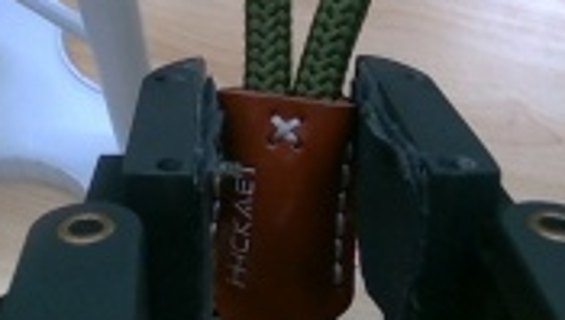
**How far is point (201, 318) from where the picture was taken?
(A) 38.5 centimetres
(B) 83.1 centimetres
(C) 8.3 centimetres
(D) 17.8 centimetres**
C

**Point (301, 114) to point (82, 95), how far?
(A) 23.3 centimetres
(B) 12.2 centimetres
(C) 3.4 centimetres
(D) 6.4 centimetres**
A

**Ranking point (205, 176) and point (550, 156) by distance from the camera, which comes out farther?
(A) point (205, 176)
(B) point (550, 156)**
B

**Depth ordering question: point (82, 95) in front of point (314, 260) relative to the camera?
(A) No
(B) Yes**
A

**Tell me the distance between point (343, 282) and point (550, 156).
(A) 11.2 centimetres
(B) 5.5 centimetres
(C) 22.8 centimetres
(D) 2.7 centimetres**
C

